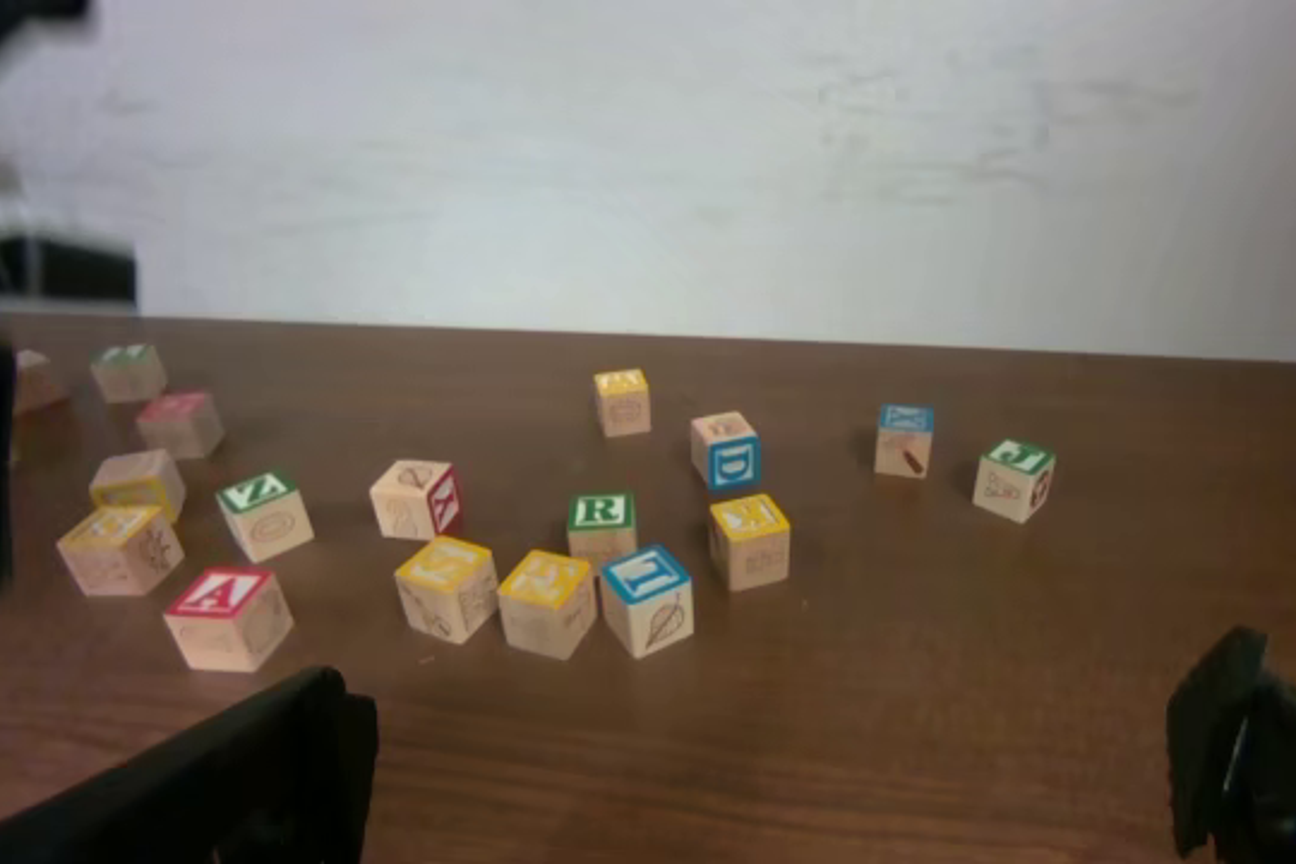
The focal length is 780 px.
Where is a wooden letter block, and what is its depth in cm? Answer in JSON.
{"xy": [546, 589], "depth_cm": 32.8}
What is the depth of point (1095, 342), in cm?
62.8
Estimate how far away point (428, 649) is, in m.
0.339
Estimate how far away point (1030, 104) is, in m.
0.546
